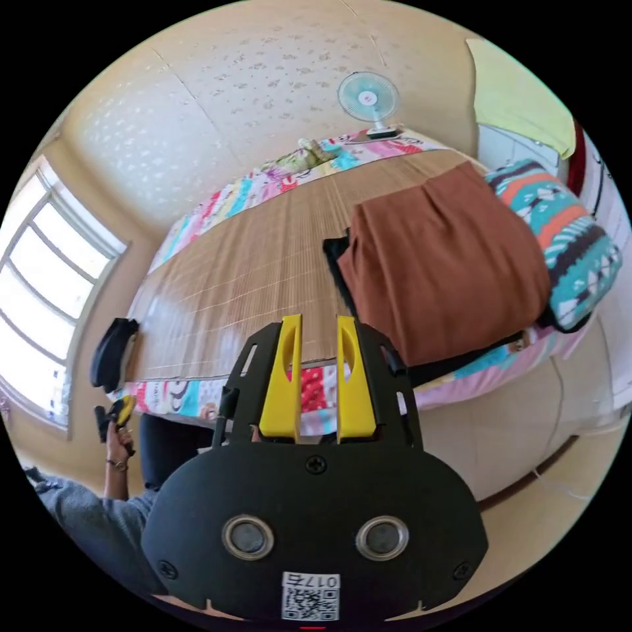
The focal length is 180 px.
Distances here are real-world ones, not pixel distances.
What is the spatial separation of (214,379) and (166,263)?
3.682 feet

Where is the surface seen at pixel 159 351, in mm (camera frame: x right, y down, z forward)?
(-614, 104, 559)

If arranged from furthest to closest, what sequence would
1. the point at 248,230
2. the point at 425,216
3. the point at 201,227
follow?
the point at 201,227 > the point at 248,230 > the point at 425,216

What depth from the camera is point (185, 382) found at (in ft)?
1.455

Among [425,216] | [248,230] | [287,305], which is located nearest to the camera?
[425,216]

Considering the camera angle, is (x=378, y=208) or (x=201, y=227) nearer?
(x=378, y=208)

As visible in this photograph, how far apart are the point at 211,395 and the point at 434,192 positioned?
676 millimetres

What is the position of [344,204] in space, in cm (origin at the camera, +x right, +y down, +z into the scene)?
(9.4, -40.1, 53.4)

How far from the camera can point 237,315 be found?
47.6cm

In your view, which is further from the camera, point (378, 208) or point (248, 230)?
point (248, 230)

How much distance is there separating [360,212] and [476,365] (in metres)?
0.373

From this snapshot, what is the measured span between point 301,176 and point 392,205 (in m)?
0.759

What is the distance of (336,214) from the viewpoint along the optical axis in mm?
525

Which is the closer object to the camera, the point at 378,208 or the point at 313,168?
the point at 378,208

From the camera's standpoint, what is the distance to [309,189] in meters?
0.681

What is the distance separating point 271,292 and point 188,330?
0.339 m

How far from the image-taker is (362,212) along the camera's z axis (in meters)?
0.348

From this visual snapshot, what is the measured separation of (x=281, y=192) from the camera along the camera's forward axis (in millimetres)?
770

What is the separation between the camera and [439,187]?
25.9 cm

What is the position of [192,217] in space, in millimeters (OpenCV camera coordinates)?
(-1130, -972, 1280)

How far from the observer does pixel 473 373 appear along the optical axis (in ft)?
0.769

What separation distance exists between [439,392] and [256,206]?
1028mm

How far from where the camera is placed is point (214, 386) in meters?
0.401
